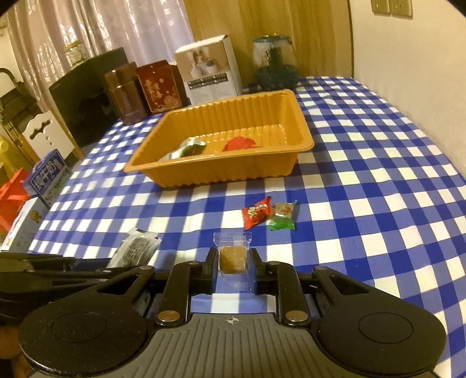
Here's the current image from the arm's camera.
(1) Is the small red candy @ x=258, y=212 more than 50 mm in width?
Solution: no
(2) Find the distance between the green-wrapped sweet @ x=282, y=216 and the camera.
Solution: around 242 mm
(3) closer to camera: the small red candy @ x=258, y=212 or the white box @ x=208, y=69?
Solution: the small red candy
